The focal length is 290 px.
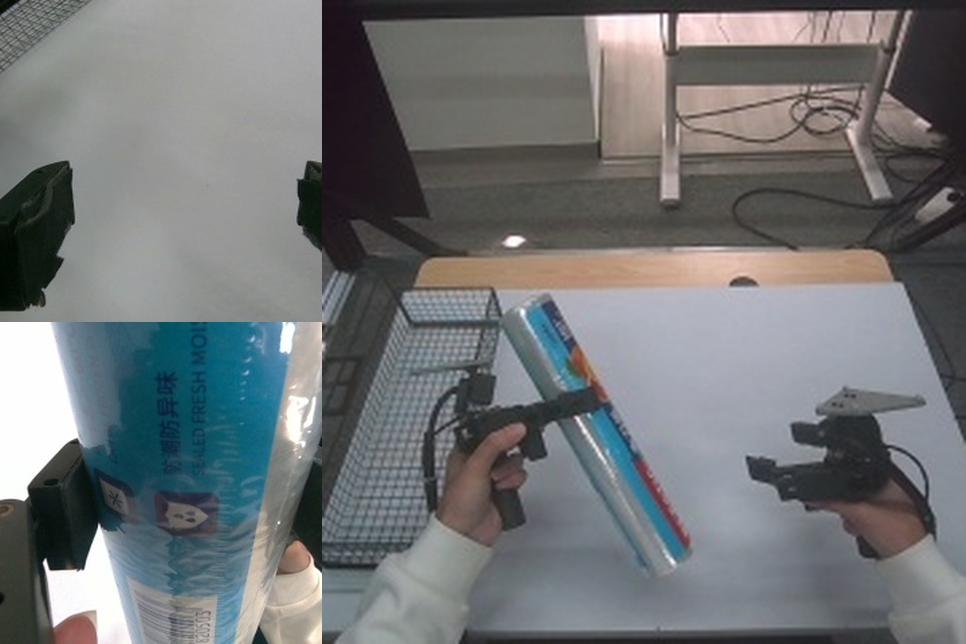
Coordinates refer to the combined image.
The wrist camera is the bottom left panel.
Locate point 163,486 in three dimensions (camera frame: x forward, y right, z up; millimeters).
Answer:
(69, 1, -1)

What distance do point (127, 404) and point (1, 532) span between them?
0.138ft

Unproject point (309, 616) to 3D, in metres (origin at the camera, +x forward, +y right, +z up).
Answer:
(0.362, 0.190, -0.171)

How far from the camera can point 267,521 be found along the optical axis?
0.08 m

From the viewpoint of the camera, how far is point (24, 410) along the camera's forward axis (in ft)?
1.03

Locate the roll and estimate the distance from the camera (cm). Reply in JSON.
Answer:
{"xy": [185, 423], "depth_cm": 5.9}

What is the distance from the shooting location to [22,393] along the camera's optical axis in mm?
323

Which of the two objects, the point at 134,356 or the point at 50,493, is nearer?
the point at 134,356

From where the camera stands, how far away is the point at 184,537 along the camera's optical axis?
0.08m

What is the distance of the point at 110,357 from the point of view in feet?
0.18

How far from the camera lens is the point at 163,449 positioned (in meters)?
0.06

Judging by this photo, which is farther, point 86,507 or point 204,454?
point 86,507

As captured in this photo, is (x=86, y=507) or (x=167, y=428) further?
(x=86, y=507)

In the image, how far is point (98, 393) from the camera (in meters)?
0.06

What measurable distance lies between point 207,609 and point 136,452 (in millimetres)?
61

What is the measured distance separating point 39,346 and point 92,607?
345 mm

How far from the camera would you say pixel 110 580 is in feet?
0.96

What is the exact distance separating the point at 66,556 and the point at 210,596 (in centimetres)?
4.6
